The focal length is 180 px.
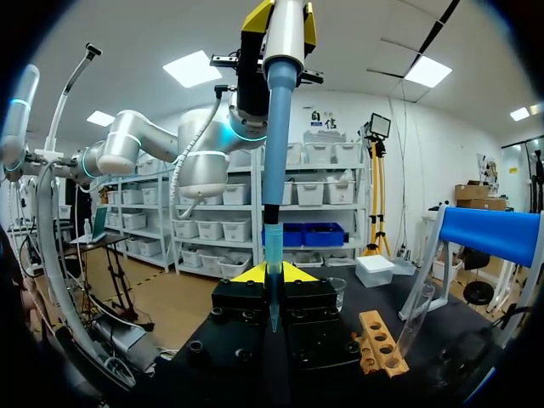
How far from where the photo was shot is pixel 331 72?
1832mm

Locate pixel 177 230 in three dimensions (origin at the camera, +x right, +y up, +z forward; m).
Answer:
(-1.262, -0.412, 2.024)

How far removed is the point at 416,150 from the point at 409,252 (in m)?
1.58

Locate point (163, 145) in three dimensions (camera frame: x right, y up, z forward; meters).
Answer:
(-0.358, 0.169, 0.474)

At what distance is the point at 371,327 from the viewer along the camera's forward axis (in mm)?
204

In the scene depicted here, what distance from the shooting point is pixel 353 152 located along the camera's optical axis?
5.671 feet

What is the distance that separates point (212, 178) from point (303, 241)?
160.9 centimetres

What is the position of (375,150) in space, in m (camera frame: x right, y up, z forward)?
(0.987, 0.474, 1.540)

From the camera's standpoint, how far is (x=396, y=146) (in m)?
2.13

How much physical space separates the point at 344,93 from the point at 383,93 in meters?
0.68

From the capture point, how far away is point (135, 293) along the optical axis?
4.357 ft

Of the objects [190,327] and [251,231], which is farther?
[251,231]

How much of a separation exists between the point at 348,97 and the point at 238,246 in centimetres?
257.6

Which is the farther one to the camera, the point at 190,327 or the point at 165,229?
the point at 165,229

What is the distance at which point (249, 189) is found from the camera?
2.08 meters

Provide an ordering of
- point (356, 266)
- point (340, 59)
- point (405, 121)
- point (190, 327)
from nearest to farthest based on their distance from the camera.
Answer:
point (356, 266)
point (190, 327)
point (340, 59)
point (405, 121)

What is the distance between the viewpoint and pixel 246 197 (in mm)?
2025

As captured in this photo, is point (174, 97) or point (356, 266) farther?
point (174, 97)

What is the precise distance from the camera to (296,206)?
1.79 m

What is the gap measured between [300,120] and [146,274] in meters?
3.08

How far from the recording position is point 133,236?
8.094 ft

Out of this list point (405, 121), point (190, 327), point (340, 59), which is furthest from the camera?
point (405, 121)

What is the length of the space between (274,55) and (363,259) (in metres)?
0.64
